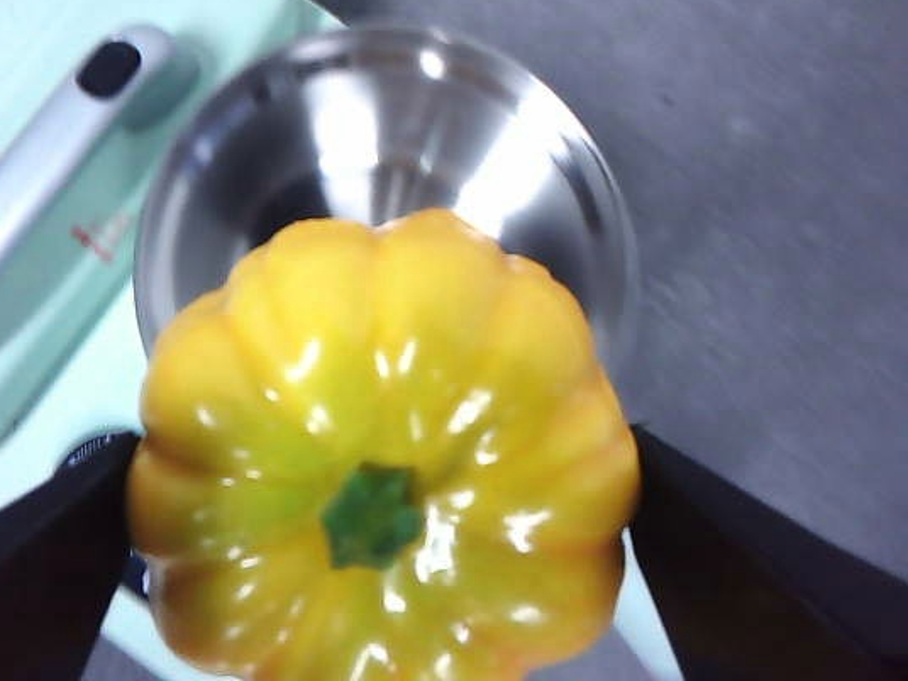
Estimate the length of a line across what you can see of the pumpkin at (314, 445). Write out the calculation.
Real size ≈ 6.6 cm
Edges: (139, 445), (634, 445)
Size in the image = 634 - 139 = 495 px
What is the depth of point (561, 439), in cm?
9.6
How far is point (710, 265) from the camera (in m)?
0.39
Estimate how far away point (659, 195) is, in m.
0.40
